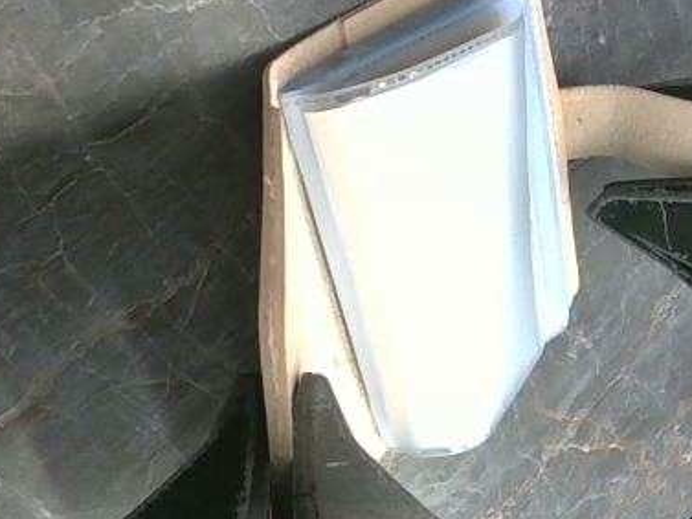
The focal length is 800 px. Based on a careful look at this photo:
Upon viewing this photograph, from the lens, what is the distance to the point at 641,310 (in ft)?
0.91

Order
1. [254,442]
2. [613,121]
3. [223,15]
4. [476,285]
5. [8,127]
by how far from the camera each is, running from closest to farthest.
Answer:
[254,442]
[8,127]
[223,15]
[476,285]
[613,121]

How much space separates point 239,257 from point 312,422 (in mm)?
60

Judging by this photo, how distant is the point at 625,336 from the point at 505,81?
0.453 ft

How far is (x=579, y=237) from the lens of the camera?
24.4cm

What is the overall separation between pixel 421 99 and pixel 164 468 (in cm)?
9.2

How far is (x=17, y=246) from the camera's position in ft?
0.44

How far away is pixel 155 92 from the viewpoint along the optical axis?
0.472 ft

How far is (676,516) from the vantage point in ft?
1.12

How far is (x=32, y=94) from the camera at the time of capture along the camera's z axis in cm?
13.0

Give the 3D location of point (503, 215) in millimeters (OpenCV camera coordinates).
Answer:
(35, -10, 183)

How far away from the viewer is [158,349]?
0.516 feet

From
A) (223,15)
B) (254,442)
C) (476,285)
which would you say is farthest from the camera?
(476,285)

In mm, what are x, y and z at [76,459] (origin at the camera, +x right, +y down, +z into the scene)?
(-53, 39, 150)

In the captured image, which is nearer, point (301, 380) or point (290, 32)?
point (301, 380)

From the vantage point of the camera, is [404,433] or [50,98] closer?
[50,98]

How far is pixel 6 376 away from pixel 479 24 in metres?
0.12

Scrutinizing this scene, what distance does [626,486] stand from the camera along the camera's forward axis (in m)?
0.30

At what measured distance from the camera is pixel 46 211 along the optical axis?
136mm

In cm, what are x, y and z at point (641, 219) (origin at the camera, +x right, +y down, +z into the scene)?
(7.6, -1.0, 21.0)

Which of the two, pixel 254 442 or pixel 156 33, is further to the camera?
pixel 156 33

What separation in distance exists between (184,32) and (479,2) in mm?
67

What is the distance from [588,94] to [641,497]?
180mm
